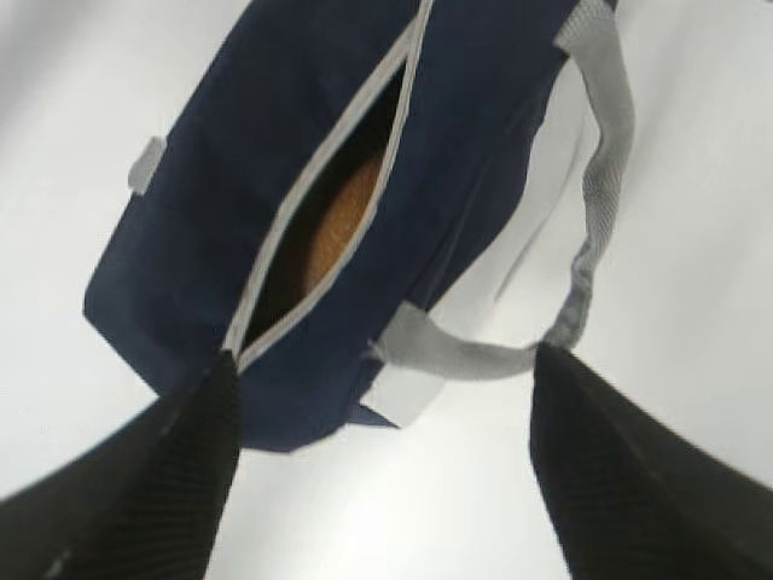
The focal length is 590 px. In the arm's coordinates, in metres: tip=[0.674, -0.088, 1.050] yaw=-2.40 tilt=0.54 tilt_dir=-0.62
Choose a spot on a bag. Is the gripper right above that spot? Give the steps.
Bag: at (280, 187)
Spot straight below the gripper: (427, 348)
Error right in the image: about -0.042 m
Error up in the image: about 0.060 m
Image right, in the arm's axes = (cos(yaw), sin(yaw)) = (cos(-2.40), sin(-2.40)) = (-0.737, -0.675)
Image up, in the arm's axes = (-sin(yaw), cos(yaw)) = (0.675, -0.737)
Move = error right * image right + error up * image up = -0.042 * (-0.737, -0.675) + 0.060 * (0.675, -0.737) = (0.071, -0.016) m
New position = tip + move = (0.674, -0.088) + (0.071, -0.016) = (0.745, -0.104) m
Distance to move = sqrt(0.071^2 + (-0.016)^2) = 0.073 m
Lined up (within 0.02 m)? 0.073 >= 0.02, so no
